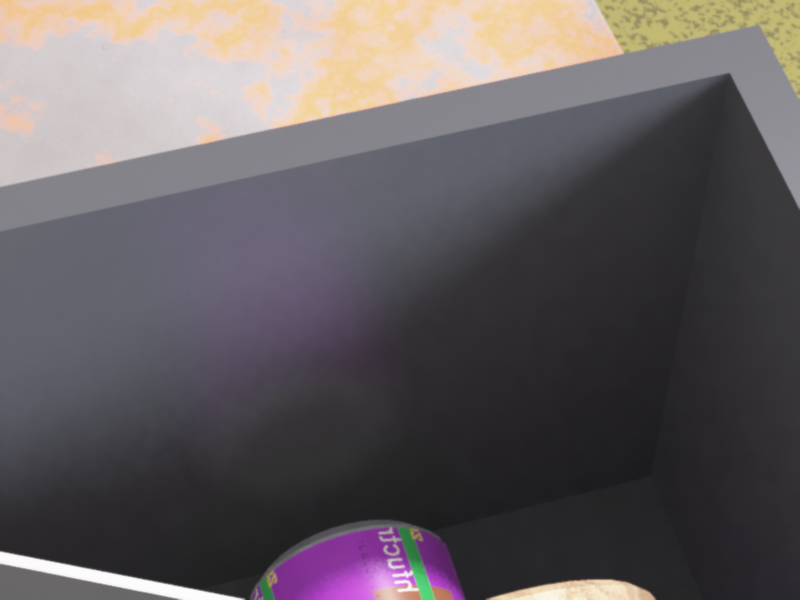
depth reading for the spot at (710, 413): 54.9 cm.
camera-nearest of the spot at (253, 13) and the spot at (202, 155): The spot at (202, 155).
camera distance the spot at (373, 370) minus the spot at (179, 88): -17.0 cm.
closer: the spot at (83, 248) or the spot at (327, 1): The spot at (83, 248).
